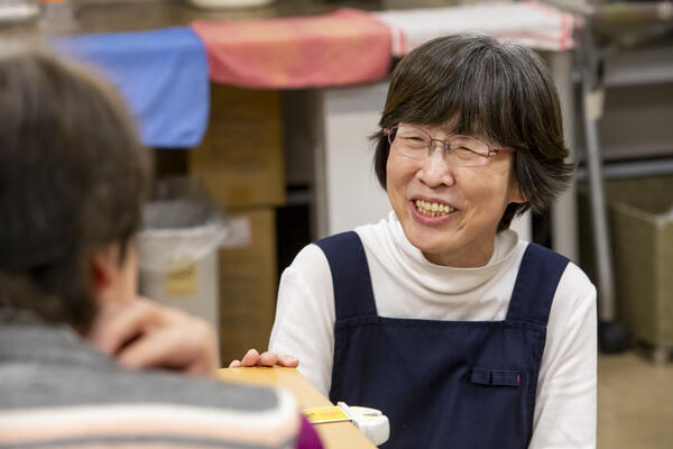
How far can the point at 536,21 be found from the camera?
4.58 meters

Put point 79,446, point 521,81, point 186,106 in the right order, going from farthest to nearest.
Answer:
point 186,106 > point 521,81 > point 79,446

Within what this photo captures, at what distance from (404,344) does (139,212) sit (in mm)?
1293

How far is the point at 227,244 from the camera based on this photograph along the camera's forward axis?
5.04 m

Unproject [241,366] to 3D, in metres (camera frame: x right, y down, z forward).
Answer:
(-0.12, 0.18, 2.19)

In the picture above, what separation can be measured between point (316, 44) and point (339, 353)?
6.89 feet

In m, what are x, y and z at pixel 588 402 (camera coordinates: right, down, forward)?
(0.34, 0.24, 2.31)

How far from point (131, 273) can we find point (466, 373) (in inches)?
49.0

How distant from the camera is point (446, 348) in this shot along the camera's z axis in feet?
7.85

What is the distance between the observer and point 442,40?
2331 mm

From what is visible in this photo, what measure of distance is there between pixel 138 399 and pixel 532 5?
160 inches

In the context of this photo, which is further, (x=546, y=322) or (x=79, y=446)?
(x=546, y=322)

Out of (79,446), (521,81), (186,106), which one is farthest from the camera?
(186,106)

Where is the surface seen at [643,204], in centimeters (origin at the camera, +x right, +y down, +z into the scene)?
(108, -7, 610)

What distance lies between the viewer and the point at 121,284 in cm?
117

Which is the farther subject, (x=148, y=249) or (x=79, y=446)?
(x=148, y=249)

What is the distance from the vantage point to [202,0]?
17.2 feet

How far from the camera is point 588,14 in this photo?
4.86 meters

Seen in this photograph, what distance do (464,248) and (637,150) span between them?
4.13 metres

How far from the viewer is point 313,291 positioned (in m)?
2.40

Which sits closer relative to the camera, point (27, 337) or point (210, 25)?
point (27, 337)

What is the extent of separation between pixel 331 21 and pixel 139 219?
138 inches

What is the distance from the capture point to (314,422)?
1.82 metres
